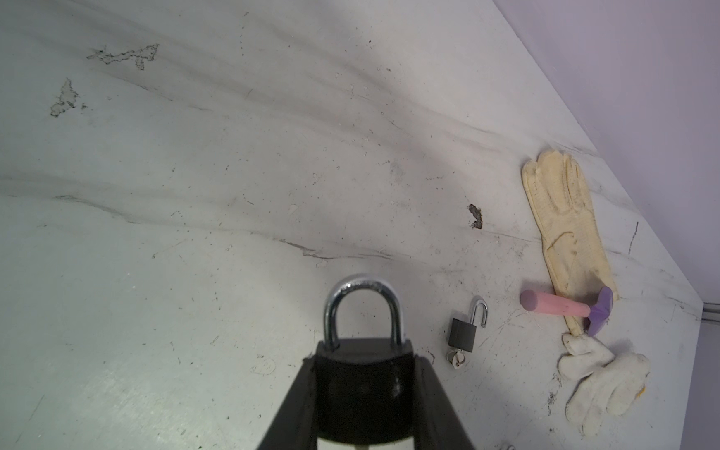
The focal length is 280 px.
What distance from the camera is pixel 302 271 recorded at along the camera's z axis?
0.859 ft

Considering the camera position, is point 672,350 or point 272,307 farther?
point 672,350

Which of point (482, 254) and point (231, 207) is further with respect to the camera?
point (482, 254)

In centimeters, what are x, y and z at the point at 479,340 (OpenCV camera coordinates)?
(14.4, 12.8, 33.3)

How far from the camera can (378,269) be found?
291mm

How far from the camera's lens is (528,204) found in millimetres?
389

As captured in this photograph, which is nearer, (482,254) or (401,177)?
(401,177)

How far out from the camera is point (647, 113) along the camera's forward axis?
0.408 meters

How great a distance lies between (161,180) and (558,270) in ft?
1.554

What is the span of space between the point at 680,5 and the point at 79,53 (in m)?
0.615

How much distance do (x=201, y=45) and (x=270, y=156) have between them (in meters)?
0.106

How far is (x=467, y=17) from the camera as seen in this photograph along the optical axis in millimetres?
378

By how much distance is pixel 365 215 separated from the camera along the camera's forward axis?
29.1cm

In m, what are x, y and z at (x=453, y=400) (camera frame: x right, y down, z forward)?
(0.105, 0.182, 0.311)

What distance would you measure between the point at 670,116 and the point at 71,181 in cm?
70.5

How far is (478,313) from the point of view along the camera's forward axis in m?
0.336

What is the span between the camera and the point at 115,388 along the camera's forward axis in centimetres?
20.5
